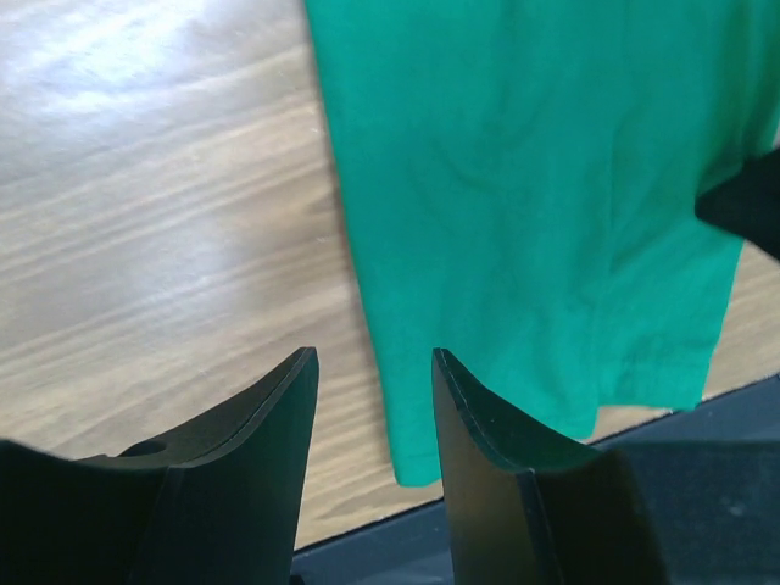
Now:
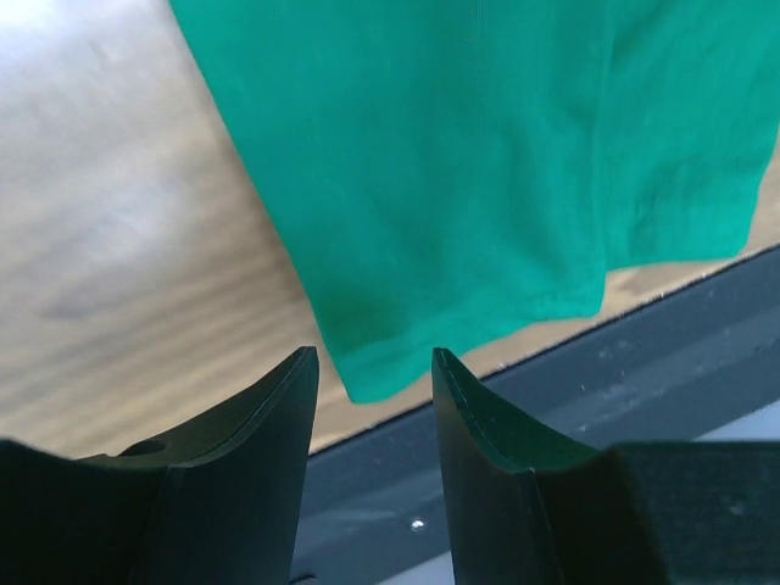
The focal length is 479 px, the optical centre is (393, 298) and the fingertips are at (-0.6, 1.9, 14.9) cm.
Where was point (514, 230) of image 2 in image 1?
[535, 372]
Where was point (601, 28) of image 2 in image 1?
[605, 251]
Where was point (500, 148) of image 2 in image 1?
[532, 319]
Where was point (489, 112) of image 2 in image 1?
[528, 298]
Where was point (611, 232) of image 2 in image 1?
[602, 379]
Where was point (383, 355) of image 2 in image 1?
[429, 450]
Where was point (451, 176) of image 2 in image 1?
[498, 333]
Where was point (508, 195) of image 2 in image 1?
[534, 349]
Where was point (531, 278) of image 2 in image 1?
[543, 405]
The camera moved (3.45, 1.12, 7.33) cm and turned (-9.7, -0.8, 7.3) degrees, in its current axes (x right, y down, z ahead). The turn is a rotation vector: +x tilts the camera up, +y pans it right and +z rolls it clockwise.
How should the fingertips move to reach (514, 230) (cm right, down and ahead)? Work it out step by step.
Same point in image 1: (535, 372)
Lens distortion: small
Without the rotation = (535, 372) rotated by (9.7, 0.8, -7.3) degrees = (544, 272)
Disparity in y = 272 - 230 = 42 px
Pixels from centre = 272 - 298 = -26 px
Depth = (focal length * move down - pixels from centre * move ahead) / disparity = (479 * 1.12 - (-26) * 7.33) / 42 = (536.48 - (-190.58)) / 42 = 727.06 / 42 = 17.3 cm
Right of the camera = (x - centre x) * depth / focal length = (514 - 393) * 17.3 / 479 = 4.4 cm
Down from the camera = (y - centre y) * depth / focal length = (230 - 298) * 17.3 / 479 = -2.5 cm
Offset = (right, down, depth) - fingertips = (4.4, -2.5, 17.3) - (-0.6, 1.9, 14.9) = (5.0, -4.4, 2.4) cm
Is that point where the fingertips would close? no
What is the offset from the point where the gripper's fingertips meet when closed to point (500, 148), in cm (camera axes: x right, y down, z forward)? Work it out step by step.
Same point in image 1: (532, 319)
Lens distortion: small
Without the rotation = (532, 319) rotated by (9.7, 0.8, -7.3) degrees = (537, 219)
Disparity in y = 219 - 148 = 71 px
Pixels from centre = 219 - 298 = -79 px
Depth = (focal length * move down - pixels from centre * move ahead) / disparity = (479 * 1.12 - (-79) * 7.33) / 71 = (536.48 - (-579.07)) / 71 = 1115.55 / 71 = 15.7 cm
Right of the camera = (x - centre x) * depth / focal length = (500 - 393) * 15.7 / 479 = 3.5 cm
Down from the camera = (y - centre y) * depth / focal length = (148 - 298) * 15.7 / 479 = -4.9 cm
Offset = (right, down, depth) - fingertips = (3.5, -4.9, 15.7) - (-0.6, 1.9, 14.9) = (4.1, -6.8, 0.8) cm
Is that point where the fingertips would close? no
